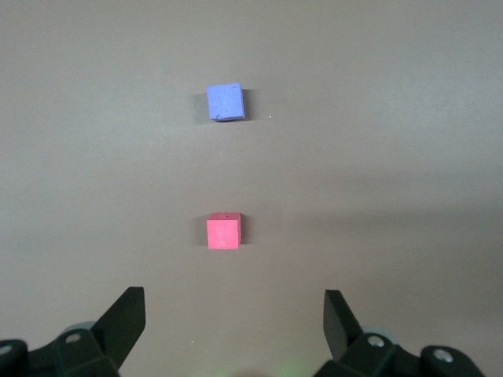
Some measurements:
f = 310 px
left/right distance from the fingertips to the pinkish-red block
Roughly is fine. Answer: left: 5 centimetres
Going 52 centimetres along the direction the fingers point: short of the purple-blue cube still? Answer: nope
Determine if the end effector, advanced 28 centimetres along its pointing direction, would still be short of the pinkish-red block. Answer: yep
what in-plane offset gets the end effector aligned with the purple-blue cube in the wrist cam view
Roughly is fine. Answer: left: 4 centimetres, up: 18 centimetres
